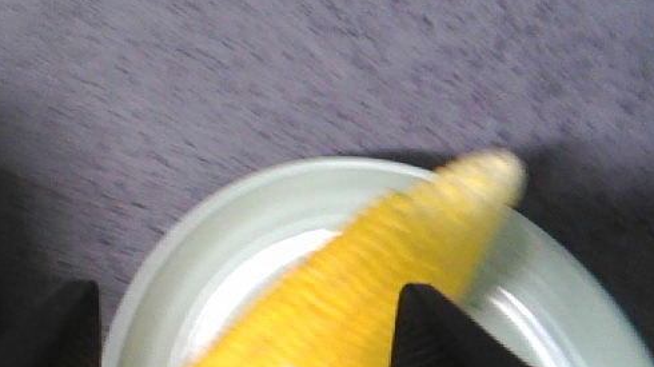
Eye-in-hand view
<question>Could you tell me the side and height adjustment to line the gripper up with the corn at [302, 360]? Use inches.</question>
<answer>0.7 to the right, then 2.4 down</answer>
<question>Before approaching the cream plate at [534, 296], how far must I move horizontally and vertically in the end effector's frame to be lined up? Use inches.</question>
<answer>3.5 to the right, then 1.6 down</answer>
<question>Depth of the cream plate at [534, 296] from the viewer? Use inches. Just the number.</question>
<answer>8.1</answer>
